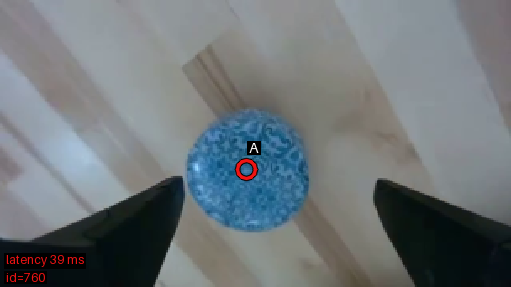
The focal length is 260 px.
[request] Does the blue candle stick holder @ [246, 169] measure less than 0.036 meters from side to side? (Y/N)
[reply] N.
